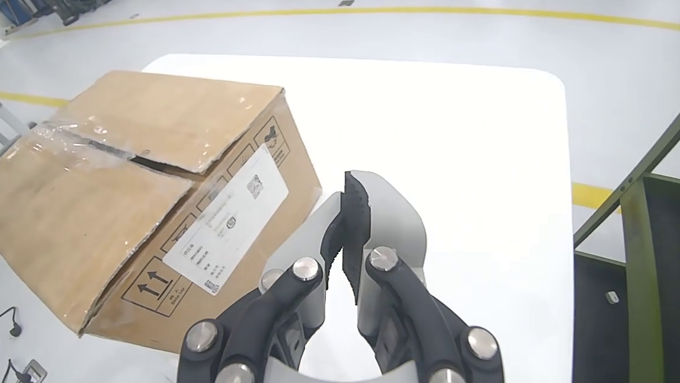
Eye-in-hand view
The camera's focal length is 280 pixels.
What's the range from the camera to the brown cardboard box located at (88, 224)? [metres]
0.210 m

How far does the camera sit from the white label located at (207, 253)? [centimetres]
24.4 cm

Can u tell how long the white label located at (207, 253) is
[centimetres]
12.9 cm

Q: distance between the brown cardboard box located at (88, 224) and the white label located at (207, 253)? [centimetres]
8.8 cm

